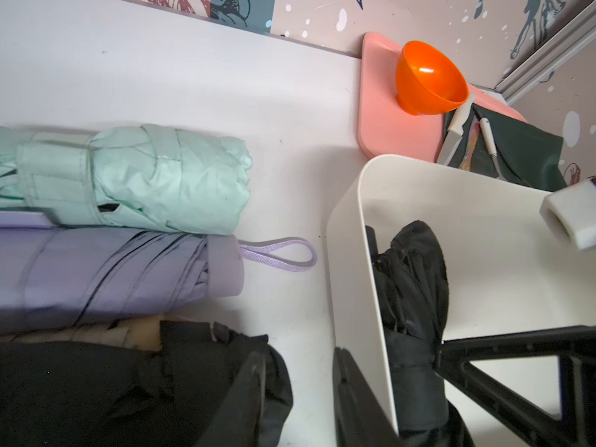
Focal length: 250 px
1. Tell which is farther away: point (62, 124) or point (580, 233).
point (62, 124)
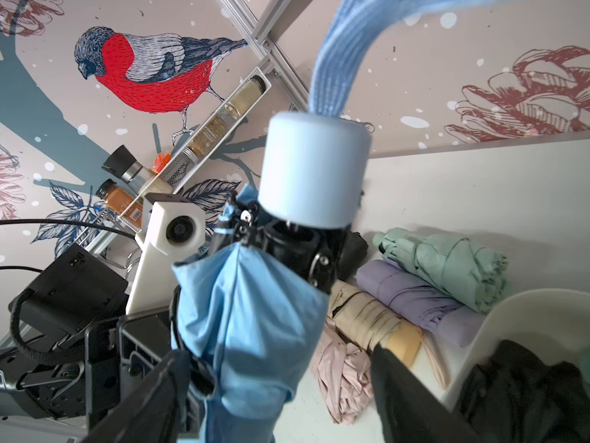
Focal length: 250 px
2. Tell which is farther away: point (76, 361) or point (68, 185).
point (68, 185)
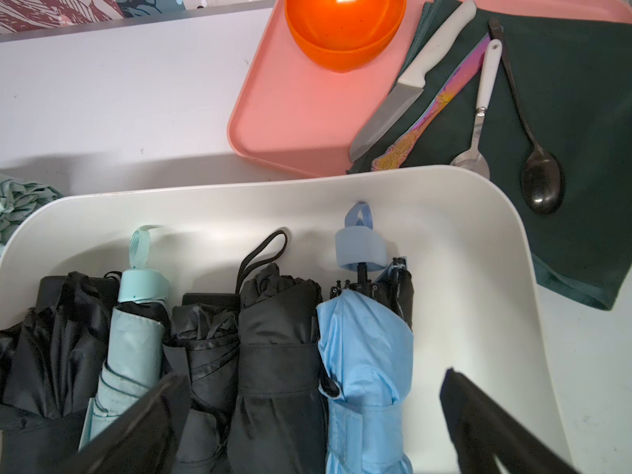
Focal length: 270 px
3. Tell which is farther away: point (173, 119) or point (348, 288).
point (173, 119)
